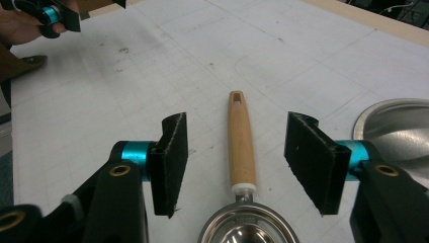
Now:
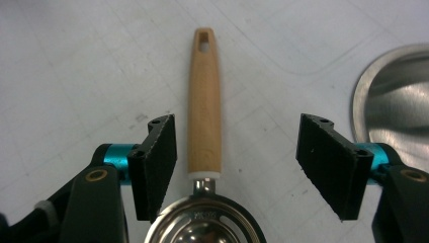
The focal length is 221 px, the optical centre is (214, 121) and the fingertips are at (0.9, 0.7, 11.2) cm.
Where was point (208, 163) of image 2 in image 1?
[247, 177]
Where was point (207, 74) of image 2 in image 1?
[242, 119]
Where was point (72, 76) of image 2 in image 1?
[140, 124]
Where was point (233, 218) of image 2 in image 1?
[269, 222]
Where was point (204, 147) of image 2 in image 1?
[243, 166]
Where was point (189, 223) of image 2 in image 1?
[233, 225]
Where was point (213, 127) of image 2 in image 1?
[249, 153]
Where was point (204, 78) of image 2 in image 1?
[240, 121]
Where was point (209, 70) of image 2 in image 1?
[243, 116]
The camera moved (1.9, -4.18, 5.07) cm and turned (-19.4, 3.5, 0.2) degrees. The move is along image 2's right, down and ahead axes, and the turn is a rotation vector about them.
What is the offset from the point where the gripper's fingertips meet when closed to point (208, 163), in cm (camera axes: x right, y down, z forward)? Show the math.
In image 1: (247, 177)
Lens distortion: small
With the camera's turn undone = (247, 177) rotated by (19.4, -3.5, -0.2) degrees = (233, 101)
Disparity in y = 101 - 163 = -62 px
Pixels from centre = 101 - 121 = -20 px
Depth = (focal length · move down - pixels from centre · move ahead) / disparity = (221 · (-4.18) - (-20) · 5.07) / (-62) = (-923.78 - (-101.4)) / (-62) = -822.38 / (-62) = 13.3 cm
Right of the camera = (x - centre x) · depth / focal length = (208 - 214) · 13.3 / 221 = -0.4 cm
Down from the camera = (y - centre y) · depth / focal length = (163 - 121) · 13.3 / 221 = 2.5 cm
Offset = (right, down, depth) - fingertips = (-0.4, 2.5, 13.3) - (0.9, 0.7, 11.2) = (-1.3, 1.8, 2.1) cm
Between the fingers? no
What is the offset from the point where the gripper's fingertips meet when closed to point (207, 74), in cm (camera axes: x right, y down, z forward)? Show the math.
In image 1: (242, 119)
Lens distortion: small
With the camera's turn undone = (242, 119) rotated by (19.4, -3.5, -0.2) degrees = (229, 41)
Disparity in y = 41 - 74 = -33 px
Pixels from centre = 41 - 121 = -80 px
Depth = (focal length · move down - pixels from centre · move ahead) / disparity = (221 · (-4.18) - (-80) · 5.07) / (-33) = (-923.78 - (-405.6)) / (-33) = -518.18 / (-33) = 15.7 cm
Right of the camera = (x - centre x) · depth / focal length = (207 - 214) · 15.7 / 221 = -0.5 cm
Down from the camera = (y - centre y) · depth / focal length = (74 - 121) · 15.7 / 221 = -3.3 cm
Offset = (right, down, depth) - fingertips = (-0.5, -3.3, 15.7) - (0.9, 0.7, 11.2) = (-1.4, -4.0, 4.5) cm
Between the fingers? no
